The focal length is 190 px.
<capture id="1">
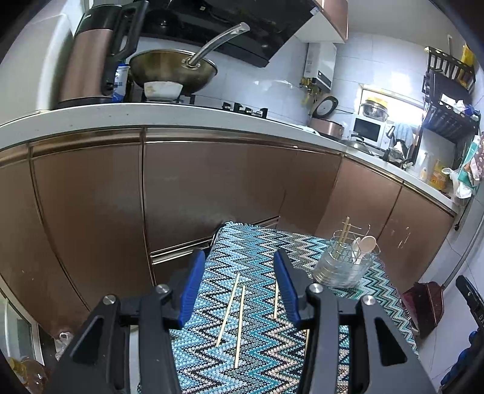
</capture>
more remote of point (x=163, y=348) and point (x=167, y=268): point (x=167, y=268)
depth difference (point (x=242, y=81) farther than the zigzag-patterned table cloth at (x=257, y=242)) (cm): 44.7
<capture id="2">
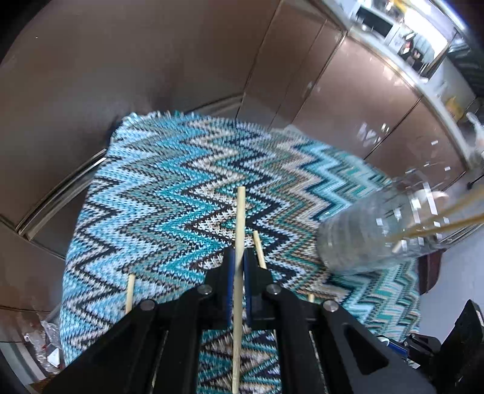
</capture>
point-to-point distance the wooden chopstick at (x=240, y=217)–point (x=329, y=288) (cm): 14.9
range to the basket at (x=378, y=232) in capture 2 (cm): 12.4
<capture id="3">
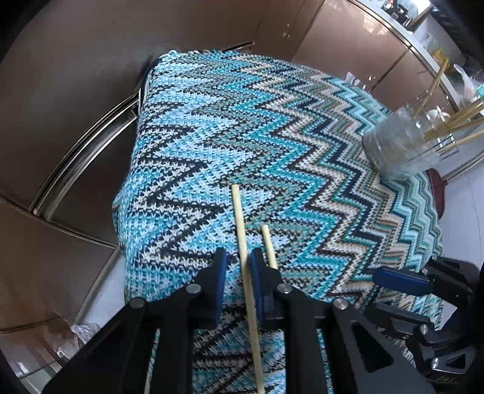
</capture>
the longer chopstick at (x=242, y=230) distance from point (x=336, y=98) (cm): 26.7
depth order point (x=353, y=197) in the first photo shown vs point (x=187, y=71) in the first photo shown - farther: point (x=353, y=197) in the first photo shown
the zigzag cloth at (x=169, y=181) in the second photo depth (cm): 19.3
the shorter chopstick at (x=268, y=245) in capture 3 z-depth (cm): 13.4
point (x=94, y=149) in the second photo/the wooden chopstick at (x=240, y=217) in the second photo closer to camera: wooden chopstick at (x=240, y=217) in the second photo
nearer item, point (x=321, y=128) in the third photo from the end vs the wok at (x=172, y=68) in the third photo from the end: wok at (x=172, y=68) in the third photo from the end
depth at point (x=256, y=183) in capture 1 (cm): 62.0
